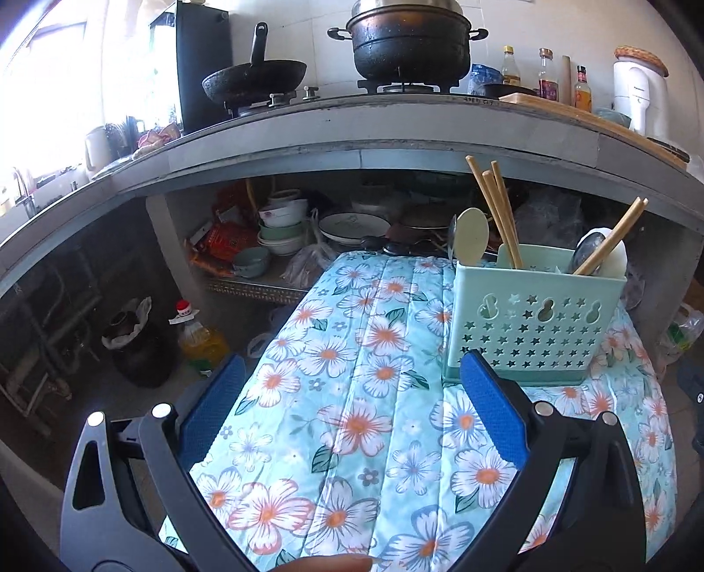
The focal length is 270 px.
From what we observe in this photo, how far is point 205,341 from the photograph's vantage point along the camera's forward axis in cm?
74.1

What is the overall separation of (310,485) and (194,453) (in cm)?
16.7

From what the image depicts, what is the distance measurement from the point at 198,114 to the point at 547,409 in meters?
1.044

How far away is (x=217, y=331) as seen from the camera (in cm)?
80.6

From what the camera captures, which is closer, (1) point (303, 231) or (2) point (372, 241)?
(2) point (372, 241)

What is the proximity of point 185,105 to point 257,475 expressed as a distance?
0.991m

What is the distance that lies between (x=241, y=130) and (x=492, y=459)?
0.557 metres

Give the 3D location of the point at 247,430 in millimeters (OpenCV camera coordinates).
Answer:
(-107, 152, 228)

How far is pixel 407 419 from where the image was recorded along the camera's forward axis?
0.236m

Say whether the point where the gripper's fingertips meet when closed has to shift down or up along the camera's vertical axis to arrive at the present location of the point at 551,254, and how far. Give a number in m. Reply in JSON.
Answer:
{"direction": "up", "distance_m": 0.062}

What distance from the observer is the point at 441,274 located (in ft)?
1.398

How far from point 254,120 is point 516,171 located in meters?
0.423

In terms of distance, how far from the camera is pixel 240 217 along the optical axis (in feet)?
2.906

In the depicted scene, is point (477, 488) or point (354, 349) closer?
point (477, 488)

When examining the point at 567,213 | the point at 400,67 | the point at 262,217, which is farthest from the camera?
the point at 262,217

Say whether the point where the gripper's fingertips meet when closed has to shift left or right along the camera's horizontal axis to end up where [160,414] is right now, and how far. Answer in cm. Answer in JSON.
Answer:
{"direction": "left", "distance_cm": 6.0}

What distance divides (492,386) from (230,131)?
0.499 metres

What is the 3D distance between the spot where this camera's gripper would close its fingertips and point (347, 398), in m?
0.155

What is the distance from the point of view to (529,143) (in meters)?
0.271

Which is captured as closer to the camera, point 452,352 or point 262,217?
point 452,352

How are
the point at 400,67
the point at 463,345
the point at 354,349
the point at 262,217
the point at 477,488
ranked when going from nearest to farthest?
the point at 477,488 < the point at 463,345 < the point at 354,349 < the point at 400,67 < the point at 262,217

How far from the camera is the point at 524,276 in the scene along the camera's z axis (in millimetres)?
193

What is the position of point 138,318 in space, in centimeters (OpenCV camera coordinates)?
(-77.9, 14.1, 74.3)

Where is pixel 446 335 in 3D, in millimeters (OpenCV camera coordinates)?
(117, 70, 323)

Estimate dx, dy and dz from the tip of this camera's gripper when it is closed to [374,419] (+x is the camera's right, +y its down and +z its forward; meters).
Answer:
(0.020, 0.101, 0.107)

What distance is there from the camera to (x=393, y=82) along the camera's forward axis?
20.08 inches

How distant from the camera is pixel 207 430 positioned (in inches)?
2.82
